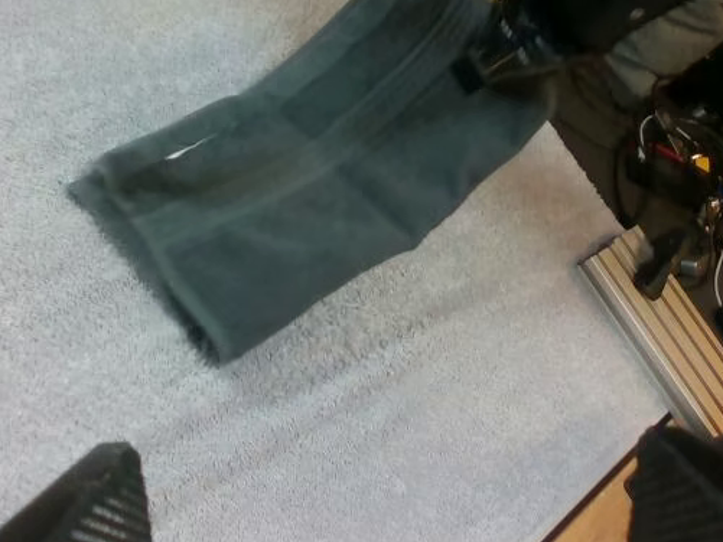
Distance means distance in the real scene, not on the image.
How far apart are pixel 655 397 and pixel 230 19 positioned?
0.386 meters

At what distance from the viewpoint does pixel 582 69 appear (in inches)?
47.41

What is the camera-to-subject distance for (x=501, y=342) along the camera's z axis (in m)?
0.563

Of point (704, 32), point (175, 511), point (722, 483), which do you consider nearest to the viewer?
point (722, 483)

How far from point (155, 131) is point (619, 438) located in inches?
13.93

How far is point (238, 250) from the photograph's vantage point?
1.577 ft

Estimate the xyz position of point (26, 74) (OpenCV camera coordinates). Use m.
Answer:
(-0.176, -0.104, 0.465)

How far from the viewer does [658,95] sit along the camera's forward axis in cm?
128.2

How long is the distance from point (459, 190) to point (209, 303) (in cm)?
19.0

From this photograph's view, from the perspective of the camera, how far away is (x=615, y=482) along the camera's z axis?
0.562m

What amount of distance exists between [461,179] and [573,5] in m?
0.158

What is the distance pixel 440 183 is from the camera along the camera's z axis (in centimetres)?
55.5

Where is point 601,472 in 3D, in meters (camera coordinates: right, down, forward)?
(0.151, 0.127, 0.560)

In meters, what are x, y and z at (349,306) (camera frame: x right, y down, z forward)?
(-0.007, 0.021, 0.510)

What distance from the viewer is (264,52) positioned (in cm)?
56.7

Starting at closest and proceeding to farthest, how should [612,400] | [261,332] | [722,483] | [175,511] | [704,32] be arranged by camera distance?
[722,483]
[175,511]
[261,332]
[612,400]
[704,32]

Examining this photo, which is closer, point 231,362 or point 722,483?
point 722,483

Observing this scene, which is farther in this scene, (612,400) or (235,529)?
(612,400)

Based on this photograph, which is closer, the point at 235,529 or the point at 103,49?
the point at 235,529

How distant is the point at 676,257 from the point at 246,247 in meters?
0.332

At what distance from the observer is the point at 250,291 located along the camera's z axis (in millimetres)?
475

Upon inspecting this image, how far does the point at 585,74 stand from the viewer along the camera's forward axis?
1.202 meters

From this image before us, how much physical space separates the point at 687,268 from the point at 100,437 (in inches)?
35.63
